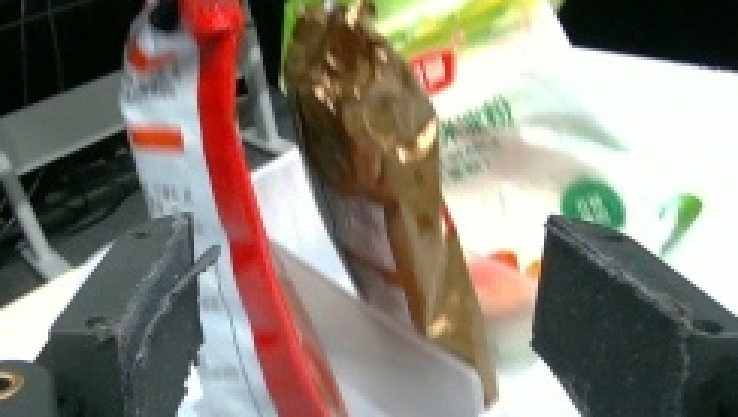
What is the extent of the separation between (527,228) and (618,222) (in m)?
0.035

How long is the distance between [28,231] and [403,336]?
1548 mm

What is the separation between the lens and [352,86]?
0.628 feet

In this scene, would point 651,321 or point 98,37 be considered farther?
point 98,37

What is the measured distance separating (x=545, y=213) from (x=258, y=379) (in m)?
0.157

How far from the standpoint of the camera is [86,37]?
165.6 centimetres

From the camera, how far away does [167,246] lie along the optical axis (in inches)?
3.48

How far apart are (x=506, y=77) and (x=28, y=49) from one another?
5.346ft

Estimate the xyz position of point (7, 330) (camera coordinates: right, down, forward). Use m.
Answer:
(-0.230, 0.078, 0.396)

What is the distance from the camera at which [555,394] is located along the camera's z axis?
0.269m

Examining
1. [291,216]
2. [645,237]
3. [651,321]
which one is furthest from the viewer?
[291,216]

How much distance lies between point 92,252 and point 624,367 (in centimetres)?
175.0

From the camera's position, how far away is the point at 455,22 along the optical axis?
0.267 m

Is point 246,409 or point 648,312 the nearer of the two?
point 648,312

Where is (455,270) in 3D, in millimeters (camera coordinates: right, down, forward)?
(28, 21, 224)

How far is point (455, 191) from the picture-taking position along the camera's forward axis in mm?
292

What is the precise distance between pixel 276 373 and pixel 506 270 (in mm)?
139

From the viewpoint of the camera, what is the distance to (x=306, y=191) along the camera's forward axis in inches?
12.73

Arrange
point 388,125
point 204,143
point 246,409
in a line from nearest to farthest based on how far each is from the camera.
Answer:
1. point 204,143
2. point 246,409
3. point 388,125

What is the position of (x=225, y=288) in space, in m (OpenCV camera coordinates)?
(-0.034, 0.019, 0.153)

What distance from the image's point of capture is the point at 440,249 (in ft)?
0.706

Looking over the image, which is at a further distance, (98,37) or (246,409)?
(98,37)

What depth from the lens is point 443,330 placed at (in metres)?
0.229
